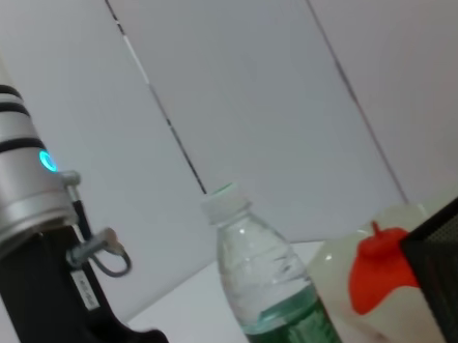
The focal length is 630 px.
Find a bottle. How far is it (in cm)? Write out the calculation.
Position in the image: (277, 306)
Opposite edges: (235, 316), (310, 279)
Apparent size = √((310 − 235)² + (316 − 279)²) = 84 px
Real size ≈ 5.8 cm
Distance from the camera = focal length × real size ÷ apparent size = 630 × 5.8 ÷ 84 = 43.5 cm
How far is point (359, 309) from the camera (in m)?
0.514
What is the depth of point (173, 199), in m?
1.005
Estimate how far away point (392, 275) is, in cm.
50.2
